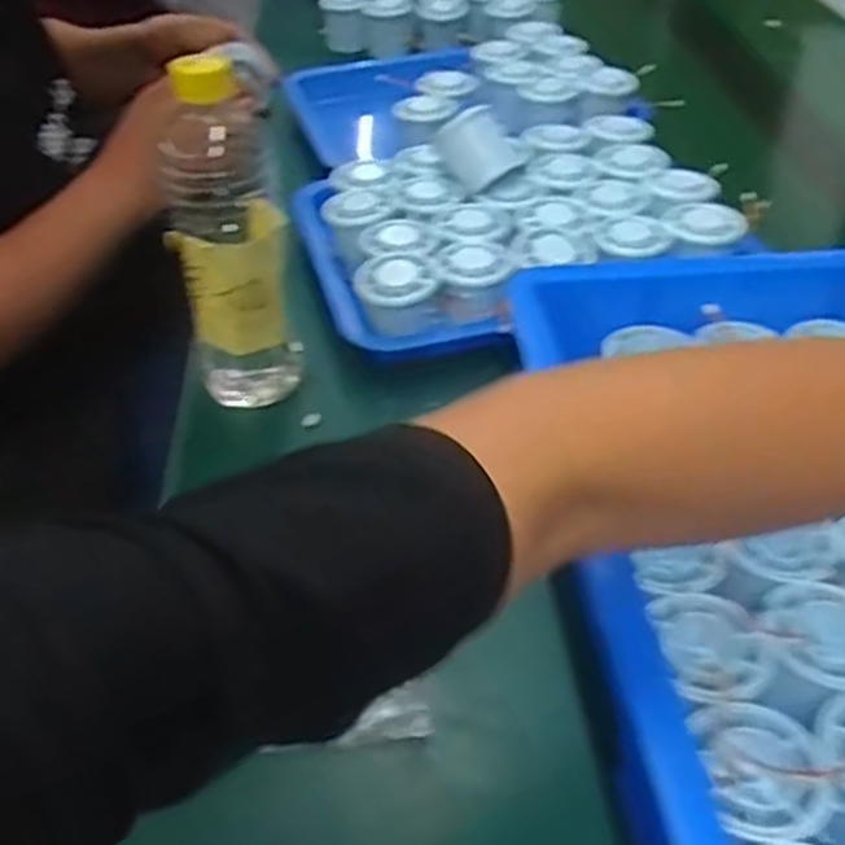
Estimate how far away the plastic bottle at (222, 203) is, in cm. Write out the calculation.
Opposite edges: (204, 51), (250, 408)
Actual size: about 22.8 cm
Size in pixels = sqrt((250 - 204)^2 + (408 - 51)^2) = 360 px
Focal length: about 890 px
Distance = focal length * actual size / size in pixels = 890 * 22.8 / 360 = 56.4 cm
